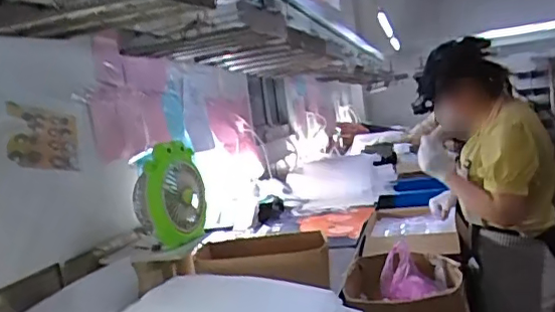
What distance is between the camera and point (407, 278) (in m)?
1.352

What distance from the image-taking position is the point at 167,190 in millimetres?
1618

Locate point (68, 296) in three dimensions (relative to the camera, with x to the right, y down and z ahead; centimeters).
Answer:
(-46.2, 31.1, 129.1)

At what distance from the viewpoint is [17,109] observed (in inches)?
53.79

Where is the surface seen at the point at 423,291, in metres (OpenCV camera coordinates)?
(0.346, 0.320, 1.381)

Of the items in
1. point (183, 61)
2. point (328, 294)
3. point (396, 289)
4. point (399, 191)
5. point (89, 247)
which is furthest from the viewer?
point (399, 191)

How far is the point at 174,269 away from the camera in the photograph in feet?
5.214

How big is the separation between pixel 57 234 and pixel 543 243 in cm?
137.4

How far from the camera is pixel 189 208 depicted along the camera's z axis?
5.718ft

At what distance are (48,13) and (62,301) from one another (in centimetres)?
62.7

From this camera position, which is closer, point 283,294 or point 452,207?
point 283,294

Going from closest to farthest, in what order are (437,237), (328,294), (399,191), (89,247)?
1. (328,294)
2. (89,247)
3. (437,237)
4. (399,191)

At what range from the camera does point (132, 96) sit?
2008 mm

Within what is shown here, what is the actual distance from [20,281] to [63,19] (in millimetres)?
684

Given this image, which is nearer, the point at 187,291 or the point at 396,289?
the point at 187,291

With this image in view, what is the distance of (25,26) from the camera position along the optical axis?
1.050 meters

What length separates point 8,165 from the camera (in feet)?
4.332

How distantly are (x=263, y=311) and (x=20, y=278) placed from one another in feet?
2.165

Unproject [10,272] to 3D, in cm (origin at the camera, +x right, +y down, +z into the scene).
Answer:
(-63.3, 27.5, 138.2)

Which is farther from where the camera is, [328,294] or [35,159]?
[35,159]

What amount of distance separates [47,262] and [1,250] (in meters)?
0.121

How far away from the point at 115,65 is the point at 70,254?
2.400ft

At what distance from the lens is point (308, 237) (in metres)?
1.466
